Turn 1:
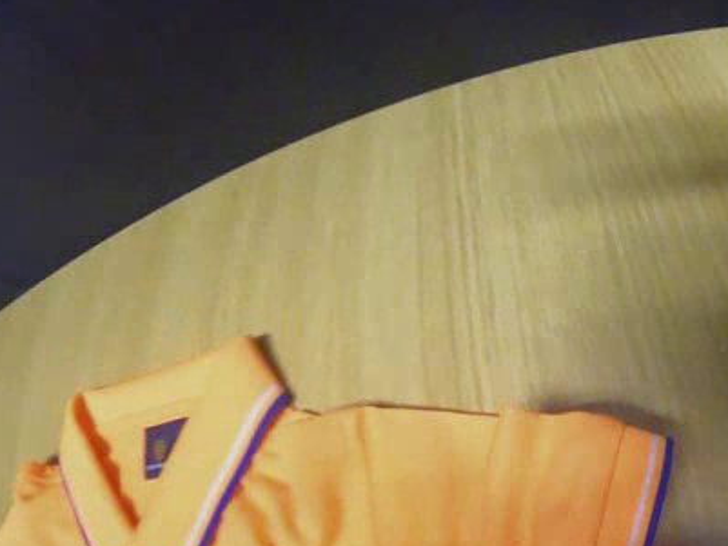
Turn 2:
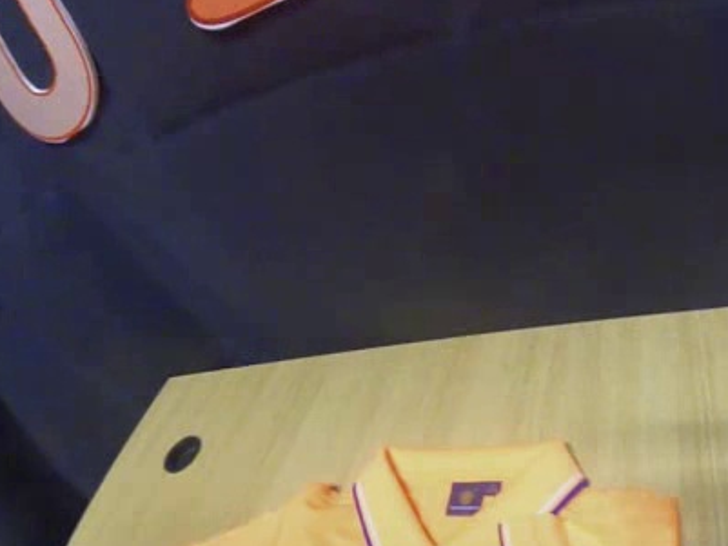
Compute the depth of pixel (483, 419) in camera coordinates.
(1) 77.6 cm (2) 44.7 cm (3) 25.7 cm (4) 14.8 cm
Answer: 2
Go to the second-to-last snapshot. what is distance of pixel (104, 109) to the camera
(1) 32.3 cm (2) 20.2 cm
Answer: 1
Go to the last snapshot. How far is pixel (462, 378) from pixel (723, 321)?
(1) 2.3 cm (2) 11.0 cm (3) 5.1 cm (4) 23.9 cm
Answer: 4
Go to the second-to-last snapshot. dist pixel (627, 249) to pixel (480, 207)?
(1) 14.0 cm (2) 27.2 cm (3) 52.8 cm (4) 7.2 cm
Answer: 4
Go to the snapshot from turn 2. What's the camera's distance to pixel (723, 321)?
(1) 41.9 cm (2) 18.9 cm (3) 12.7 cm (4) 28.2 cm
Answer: 1
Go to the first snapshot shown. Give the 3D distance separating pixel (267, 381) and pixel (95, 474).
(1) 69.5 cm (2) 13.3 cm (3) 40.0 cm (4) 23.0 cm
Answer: 2
